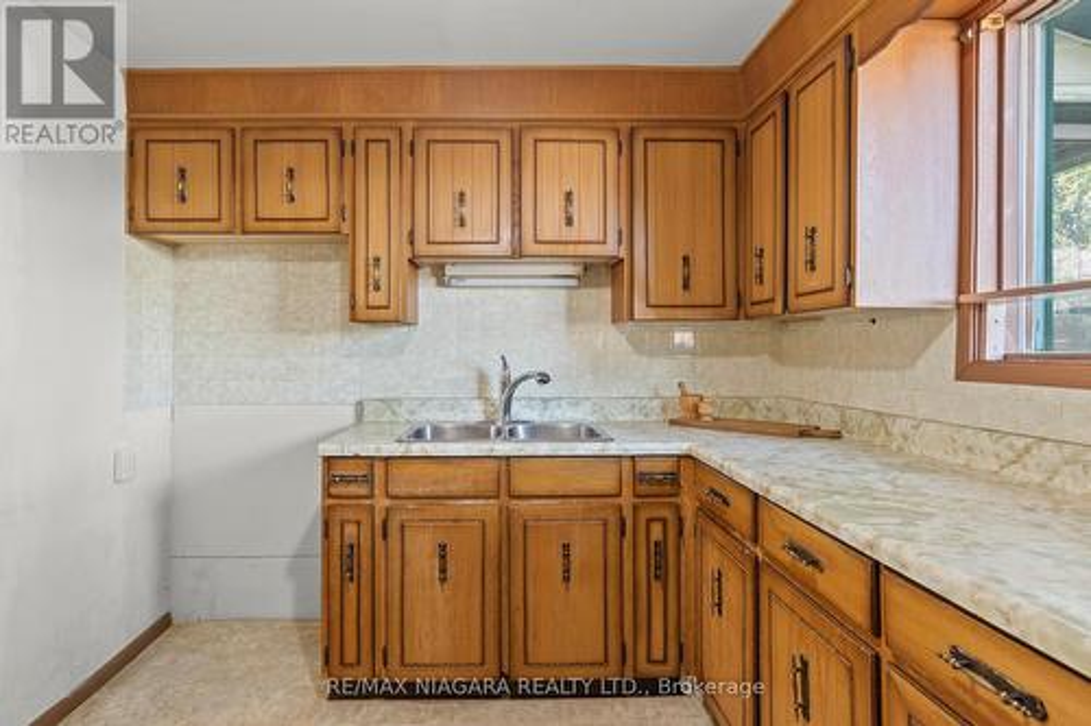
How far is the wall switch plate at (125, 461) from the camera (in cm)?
260.2
